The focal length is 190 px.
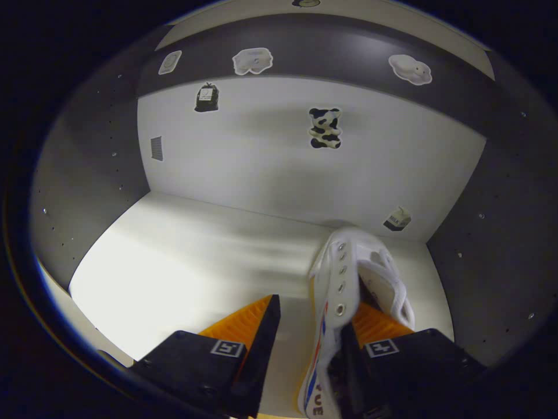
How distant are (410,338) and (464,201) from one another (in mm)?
217

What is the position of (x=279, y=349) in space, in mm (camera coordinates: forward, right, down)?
(113, -5, 130)

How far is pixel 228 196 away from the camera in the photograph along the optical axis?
0.261 meters

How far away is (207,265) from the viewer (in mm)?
187

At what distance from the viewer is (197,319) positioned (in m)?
0.131

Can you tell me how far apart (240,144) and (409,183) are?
0.681 feet

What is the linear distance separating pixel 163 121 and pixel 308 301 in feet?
1.043

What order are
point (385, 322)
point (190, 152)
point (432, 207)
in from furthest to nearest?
point (190, 152), point (432, 207), point (385, 322)

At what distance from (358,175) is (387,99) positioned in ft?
0.339

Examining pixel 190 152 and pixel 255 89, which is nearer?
pixel 255 89

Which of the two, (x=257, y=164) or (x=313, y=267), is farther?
(x=257, y=164)

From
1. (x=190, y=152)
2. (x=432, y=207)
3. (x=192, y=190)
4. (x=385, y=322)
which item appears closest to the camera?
(x=385, y=322)

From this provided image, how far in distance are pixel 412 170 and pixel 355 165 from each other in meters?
0.069

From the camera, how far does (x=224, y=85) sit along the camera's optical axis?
0.532 ft

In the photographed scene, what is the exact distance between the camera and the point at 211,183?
254 millimetres

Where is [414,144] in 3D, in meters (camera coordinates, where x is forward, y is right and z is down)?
(0.150, 0.141, -0.082)

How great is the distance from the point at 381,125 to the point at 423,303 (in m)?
0.227

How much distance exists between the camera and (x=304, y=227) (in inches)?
9.80

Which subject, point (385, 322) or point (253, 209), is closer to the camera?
point (385, 322)

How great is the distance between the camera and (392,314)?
0.292 ft

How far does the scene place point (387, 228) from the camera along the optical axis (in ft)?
0.741

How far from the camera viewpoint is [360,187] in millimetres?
201

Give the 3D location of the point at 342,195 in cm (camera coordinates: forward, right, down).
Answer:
(21.5, 7.7, -1.9)
